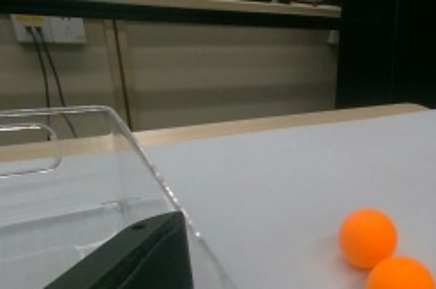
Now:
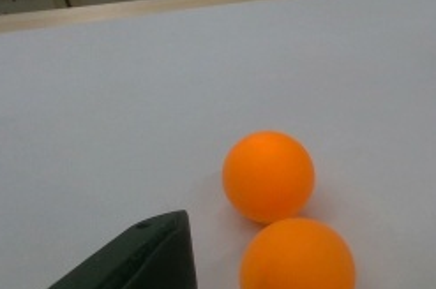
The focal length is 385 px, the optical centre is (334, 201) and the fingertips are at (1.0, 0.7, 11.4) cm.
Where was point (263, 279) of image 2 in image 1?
out of view
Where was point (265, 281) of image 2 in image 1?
out of view
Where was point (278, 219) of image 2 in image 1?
[382, 260]
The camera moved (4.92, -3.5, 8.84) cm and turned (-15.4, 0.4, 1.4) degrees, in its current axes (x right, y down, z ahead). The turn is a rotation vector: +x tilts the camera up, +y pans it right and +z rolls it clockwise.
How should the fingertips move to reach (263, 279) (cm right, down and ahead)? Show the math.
In image 1: out of view, so can't triangulate
Depth by eye: about 12.0 cm
Right of the camera = (x - centre x) * depth / focal length = (263 - 334) * 12.0 / 385 = -2.2 cm
Down from the camera = (y - centre y) * depth / focal length = (279 - 201) * 12.0 / 385 = 2.4 cm
From the fingertips = (right, down, depth) - fingertips = (-2.2, 2.4, 12.0) - (1.0, 0.7, 11.4) = (-3.2, 1.7, 0.6) cm
Between the fingers? no
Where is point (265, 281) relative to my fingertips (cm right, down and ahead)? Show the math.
In image 1: out of view, so can't triangulate
Depth by eye: about 11.9 cm
Right of the camera = (x - centre x) * depth / focal length = (265 - 334) * 11.9 / 385 = -2.1 cm
Down from the camera = (y - centre y) * depth / focal length = (281 - 201) * 11.9 / 385 = 2.5 cm
From the fingertips = (right, down, depth) - fingertips = (-2.1, 2.5, 11.9) - (1.0, 0.7, 11.4) = (-3.1, 1.8, 0.5) cm
Between the fingers? no
